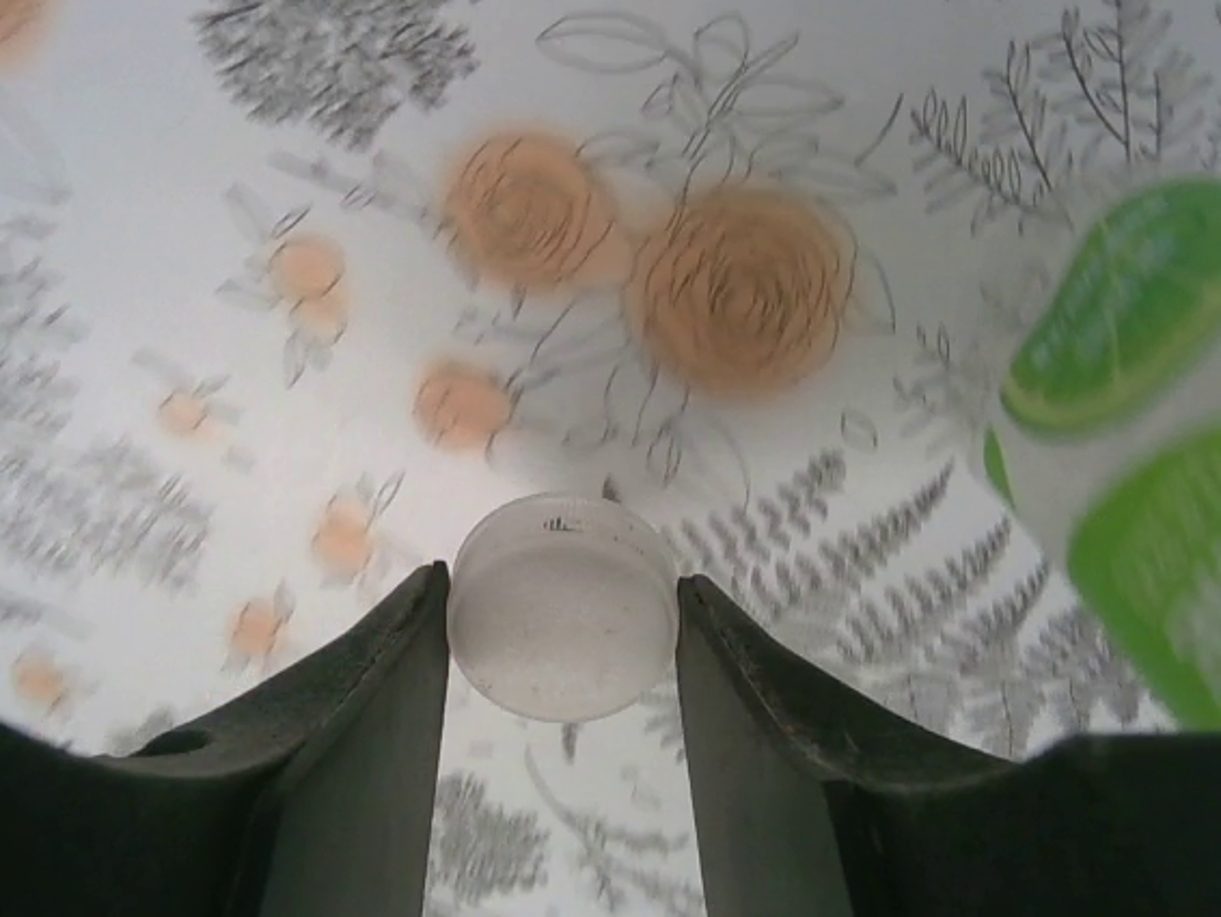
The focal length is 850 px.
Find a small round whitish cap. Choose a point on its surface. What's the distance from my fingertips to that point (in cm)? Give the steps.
Where the fingertips would meet: pixel (563, 587), depth ≈ 14.9 cm
Small round whitish cap: pixel (564, 620), depth ≈ 13.7 cm
Forward = object depth - fingertip depth = 13.7 - 14.9 = -1.2 cm
Right of the fingertips ≈ 0.0 cm
Down from the fingertips ≈ 0.4 cm
Distance = √(forward² + right² + down²) = √((-1.2)² + 0.0² + 0.4²) = 1.3 cm
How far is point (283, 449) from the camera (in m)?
0.175
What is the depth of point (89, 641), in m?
0.203
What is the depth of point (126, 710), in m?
0.213
